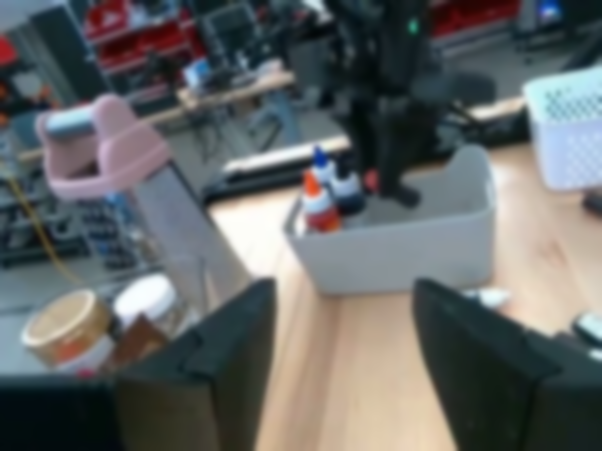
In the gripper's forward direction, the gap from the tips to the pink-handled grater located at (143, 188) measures 0.242 metres.
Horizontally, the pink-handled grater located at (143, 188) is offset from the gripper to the left.
